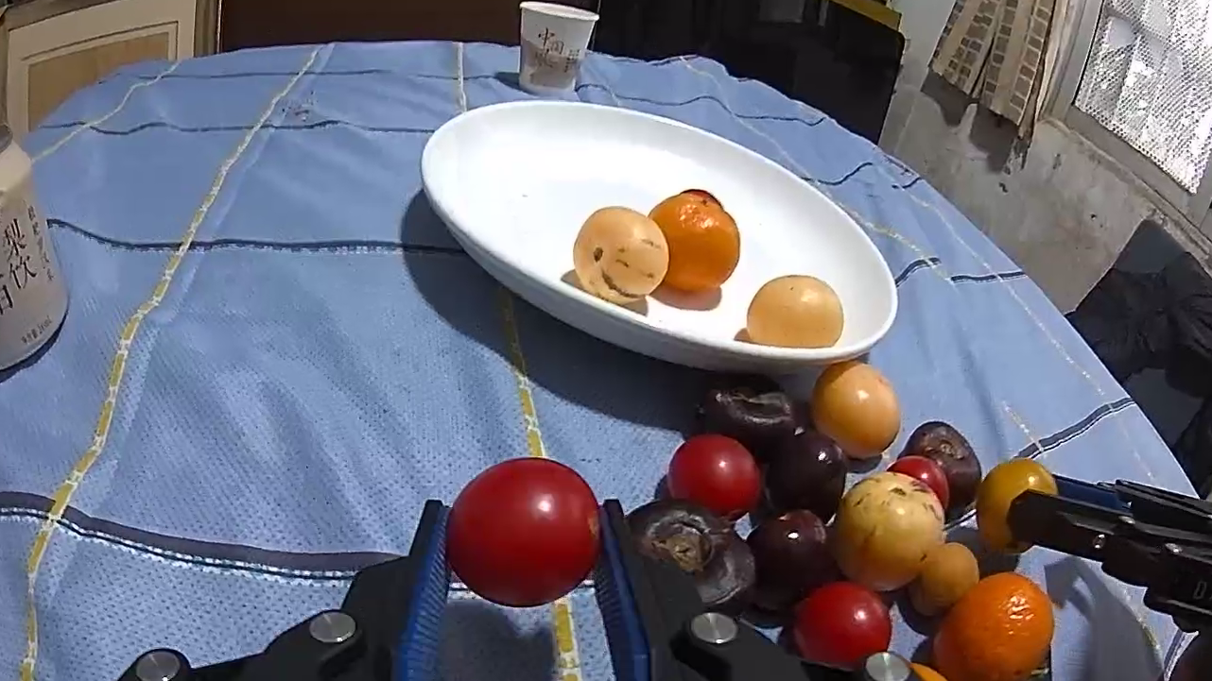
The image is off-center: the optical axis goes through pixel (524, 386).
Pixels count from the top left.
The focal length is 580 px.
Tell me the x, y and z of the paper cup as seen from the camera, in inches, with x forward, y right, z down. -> (17.6, 1.1, -11.9)
